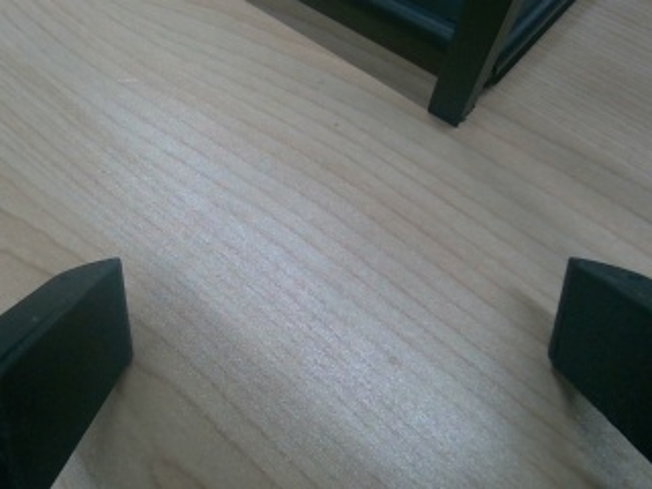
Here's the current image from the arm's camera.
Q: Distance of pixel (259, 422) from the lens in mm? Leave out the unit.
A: 84
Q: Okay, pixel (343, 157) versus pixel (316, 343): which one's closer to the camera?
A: pixel (316, 343)
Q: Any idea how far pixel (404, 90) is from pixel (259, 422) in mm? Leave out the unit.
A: 94
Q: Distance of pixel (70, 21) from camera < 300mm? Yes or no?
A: yes
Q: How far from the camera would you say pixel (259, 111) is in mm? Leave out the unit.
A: 120
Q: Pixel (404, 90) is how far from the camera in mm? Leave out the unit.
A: 125
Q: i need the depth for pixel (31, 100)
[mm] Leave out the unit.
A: 119
